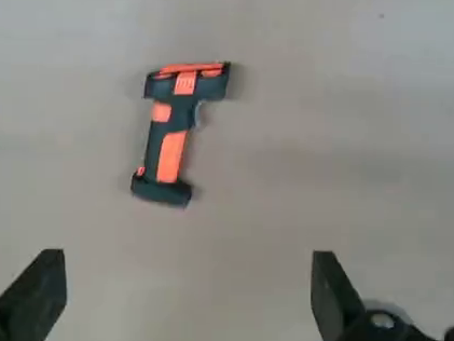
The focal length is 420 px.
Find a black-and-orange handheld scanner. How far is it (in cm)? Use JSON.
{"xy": [176, 87], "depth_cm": 48.9}
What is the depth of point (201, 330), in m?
0.599
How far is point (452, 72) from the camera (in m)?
0.535
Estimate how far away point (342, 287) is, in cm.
11.2
